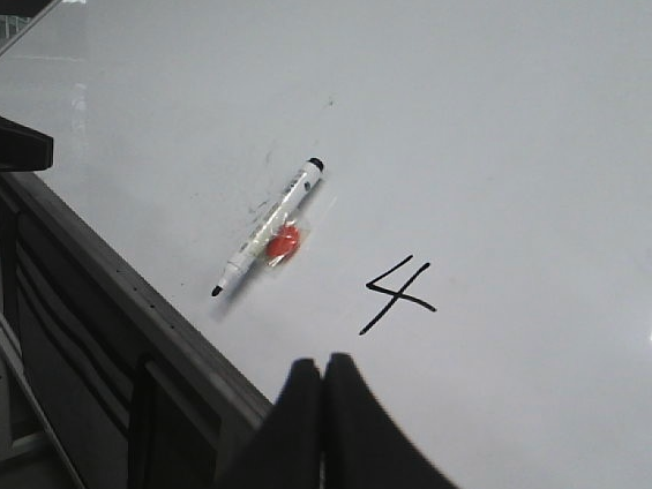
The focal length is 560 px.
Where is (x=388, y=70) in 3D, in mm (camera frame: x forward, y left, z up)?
(481, -53, 147)

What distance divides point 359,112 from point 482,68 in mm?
102

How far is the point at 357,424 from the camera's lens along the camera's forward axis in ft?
0.279

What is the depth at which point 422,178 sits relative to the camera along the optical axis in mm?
405

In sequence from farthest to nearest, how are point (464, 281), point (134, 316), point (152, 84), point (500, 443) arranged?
1. point (152, 84)
2. point (134, 316)
3. point (464, 281)
4. point (500, 443)

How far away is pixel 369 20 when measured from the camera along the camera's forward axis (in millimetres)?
529

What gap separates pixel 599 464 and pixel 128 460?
0.492 meters

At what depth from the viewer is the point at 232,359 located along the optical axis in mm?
385

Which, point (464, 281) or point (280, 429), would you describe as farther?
point (464, 281)

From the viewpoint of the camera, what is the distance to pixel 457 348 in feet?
1.079

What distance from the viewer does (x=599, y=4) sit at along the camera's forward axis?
41.8 cm

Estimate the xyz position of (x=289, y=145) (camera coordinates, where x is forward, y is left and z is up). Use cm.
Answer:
(48.5, 3.2, 8.5)

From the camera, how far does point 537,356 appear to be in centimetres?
30.9

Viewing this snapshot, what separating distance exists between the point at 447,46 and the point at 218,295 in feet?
0.895

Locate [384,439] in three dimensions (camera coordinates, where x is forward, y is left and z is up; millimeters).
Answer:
(81, -8, -28)

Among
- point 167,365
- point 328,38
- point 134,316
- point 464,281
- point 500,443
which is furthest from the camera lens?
point 328,38

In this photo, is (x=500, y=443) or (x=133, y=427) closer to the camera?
(x=500, y=443)

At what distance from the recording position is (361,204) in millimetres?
416

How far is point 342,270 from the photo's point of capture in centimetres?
39.1

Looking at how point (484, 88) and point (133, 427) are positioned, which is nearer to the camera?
point (484, 88)

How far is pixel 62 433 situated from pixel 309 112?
2.024 ft

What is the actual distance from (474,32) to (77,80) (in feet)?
1.650

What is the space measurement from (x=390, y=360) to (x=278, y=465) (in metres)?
0.273
